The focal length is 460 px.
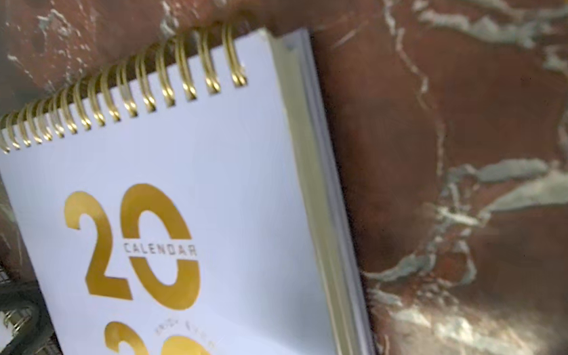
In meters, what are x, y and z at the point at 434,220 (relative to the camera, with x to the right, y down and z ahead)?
(0.031, 0.008, 0.091)

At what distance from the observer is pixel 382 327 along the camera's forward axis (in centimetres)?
10.5

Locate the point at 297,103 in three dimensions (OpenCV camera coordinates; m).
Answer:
(0.003, -0.014, 0.095)

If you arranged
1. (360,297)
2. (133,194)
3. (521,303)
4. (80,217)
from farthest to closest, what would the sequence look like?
1. (80,217)
2. (133,194)
3. (360,297)
4. (521,303)

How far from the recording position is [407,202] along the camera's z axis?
0.093 meters

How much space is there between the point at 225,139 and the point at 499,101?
58 millimetres

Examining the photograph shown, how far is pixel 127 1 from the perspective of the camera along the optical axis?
136 millimetres

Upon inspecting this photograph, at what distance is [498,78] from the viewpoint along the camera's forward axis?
0.077m

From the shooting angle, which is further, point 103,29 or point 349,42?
point 103,29

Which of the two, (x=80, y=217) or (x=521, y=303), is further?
(x=80, y=217)

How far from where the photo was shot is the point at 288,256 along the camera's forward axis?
0.102 m

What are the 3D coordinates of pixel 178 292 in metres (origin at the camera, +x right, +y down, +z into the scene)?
(-0.030, 0.032, 0.133)

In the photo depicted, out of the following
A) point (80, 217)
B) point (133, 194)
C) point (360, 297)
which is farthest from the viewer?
point (80, 217)

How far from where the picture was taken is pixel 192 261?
125 mm

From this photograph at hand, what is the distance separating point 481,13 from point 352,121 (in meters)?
0.032

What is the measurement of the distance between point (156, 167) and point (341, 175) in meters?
0.051

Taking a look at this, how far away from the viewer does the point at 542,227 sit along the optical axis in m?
0.077

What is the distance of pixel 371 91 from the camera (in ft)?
0.306

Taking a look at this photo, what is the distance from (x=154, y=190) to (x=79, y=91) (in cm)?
3.9

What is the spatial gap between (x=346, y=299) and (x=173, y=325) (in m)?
0.064

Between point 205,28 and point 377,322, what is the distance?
7.6 centimetres

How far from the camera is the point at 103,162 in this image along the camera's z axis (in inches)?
5.55

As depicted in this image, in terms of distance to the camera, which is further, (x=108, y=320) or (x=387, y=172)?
(x=108, y=320)
